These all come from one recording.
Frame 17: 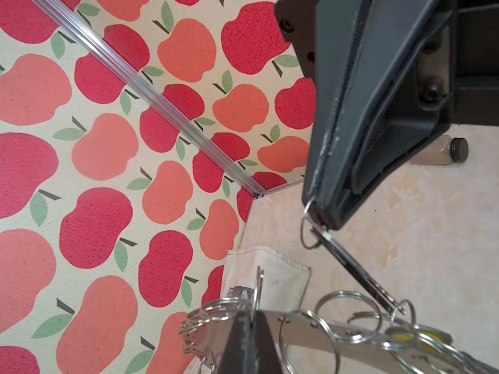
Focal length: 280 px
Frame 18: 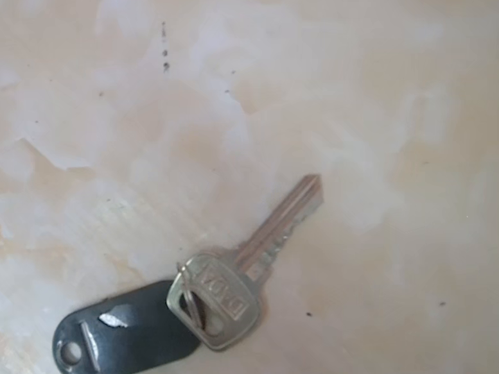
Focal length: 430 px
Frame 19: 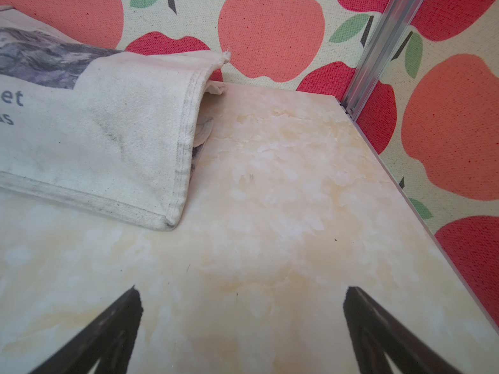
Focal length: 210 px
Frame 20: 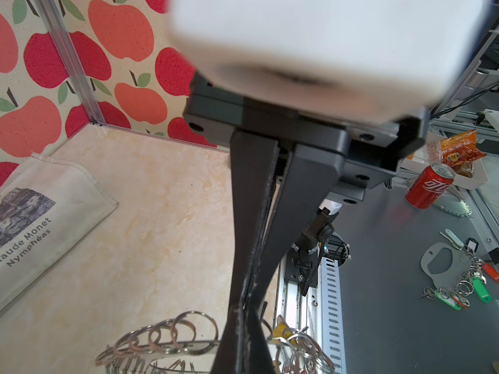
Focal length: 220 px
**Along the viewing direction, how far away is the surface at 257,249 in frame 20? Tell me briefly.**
About 99 millimeters.

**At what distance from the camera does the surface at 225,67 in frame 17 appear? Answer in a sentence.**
That's 721 millimeters.

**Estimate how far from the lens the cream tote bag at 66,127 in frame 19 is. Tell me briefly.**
Maybe 161 millimeters.

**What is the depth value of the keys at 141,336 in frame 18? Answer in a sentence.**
It's roughly 122 millimeters from the lens.

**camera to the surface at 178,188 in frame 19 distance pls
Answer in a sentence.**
It's 191 millimeters away.

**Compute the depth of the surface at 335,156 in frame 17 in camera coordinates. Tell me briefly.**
Somewhere near 89 millimeters.

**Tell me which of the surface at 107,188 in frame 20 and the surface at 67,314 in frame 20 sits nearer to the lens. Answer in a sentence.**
The surface at 67,314 in frame 20 is in front.

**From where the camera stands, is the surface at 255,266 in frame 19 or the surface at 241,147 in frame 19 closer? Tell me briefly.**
The surface at 255,266 in frame 19, it seems.

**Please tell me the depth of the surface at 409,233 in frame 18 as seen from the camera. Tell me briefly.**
128 millimeters, roughly.

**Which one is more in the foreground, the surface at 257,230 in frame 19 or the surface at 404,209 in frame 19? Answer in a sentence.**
It's the surface at 257,230 in frame 19.

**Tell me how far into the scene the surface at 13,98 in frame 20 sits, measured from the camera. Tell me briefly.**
Depth: 570 millimeters.

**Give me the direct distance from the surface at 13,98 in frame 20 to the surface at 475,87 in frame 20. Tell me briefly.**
About 1122 millimeters, straight-line.

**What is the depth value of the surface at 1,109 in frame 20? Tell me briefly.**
548 millimeters, roughly.

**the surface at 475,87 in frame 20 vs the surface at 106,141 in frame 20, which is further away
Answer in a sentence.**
I'd go with the surface at 106,141 in frame 20.

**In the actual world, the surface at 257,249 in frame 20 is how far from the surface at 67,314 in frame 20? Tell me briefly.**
Around 499 millimeters, point to point.

